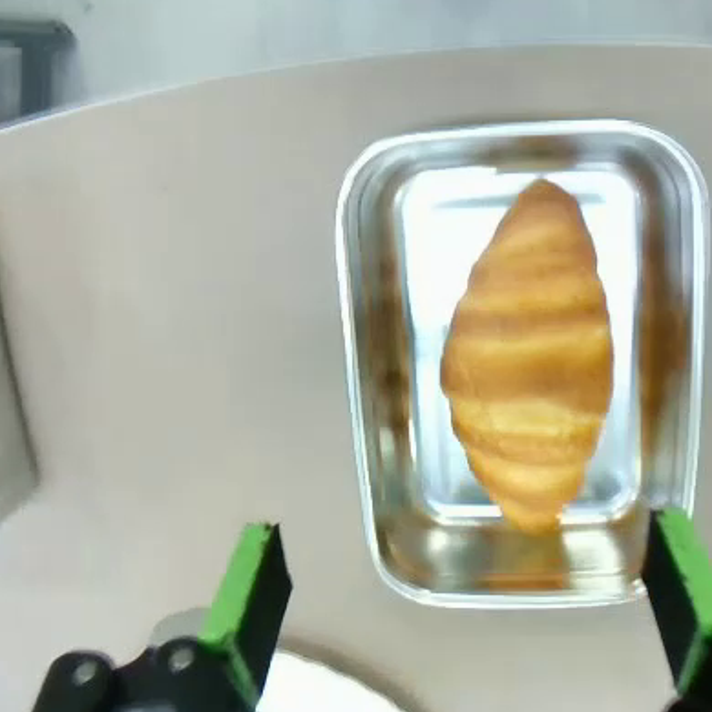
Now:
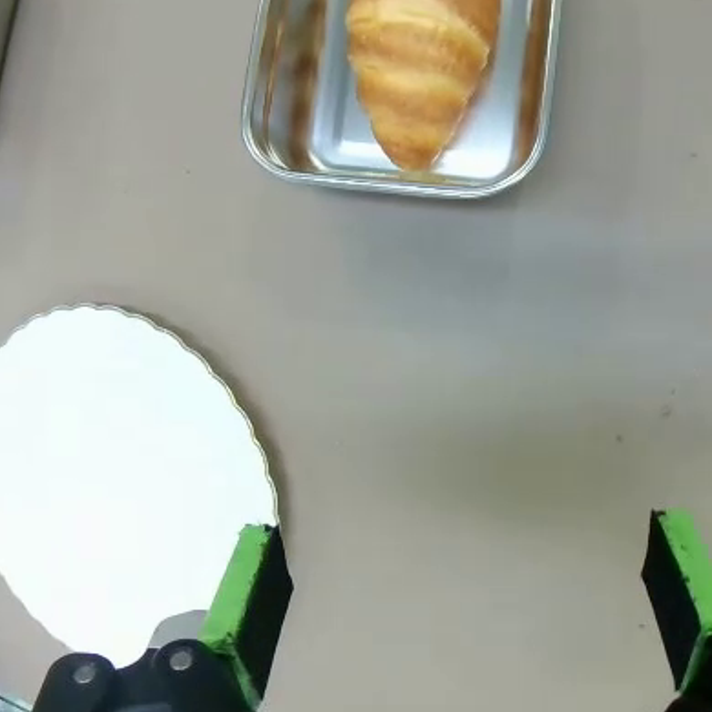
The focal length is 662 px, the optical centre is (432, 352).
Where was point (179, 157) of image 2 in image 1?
[273, 505]
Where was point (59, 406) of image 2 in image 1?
hidden
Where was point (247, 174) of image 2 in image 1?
[355, 521]
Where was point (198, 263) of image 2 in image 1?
[324, 598]
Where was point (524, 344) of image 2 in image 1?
[648, 626]
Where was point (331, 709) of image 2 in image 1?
out of view
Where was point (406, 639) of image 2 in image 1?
out of view
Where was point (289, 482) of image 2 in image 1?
out of view
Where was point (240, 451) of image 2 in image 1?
out of view
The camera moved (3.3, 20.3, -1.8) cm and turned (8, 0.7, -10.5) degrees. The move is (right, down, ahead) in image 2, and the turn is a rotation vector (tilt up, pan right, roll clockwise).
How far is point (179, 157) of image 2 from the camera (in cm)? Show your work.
Match in image 1: (273, 505)
Lens distortion: too large to triangulate
Estimated depth ~ 31.7 cm
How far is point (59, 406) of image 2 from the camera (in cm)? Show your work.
Match in image 1: hidden, so can't triangulate
Estimated depth ~ 32.6 cm
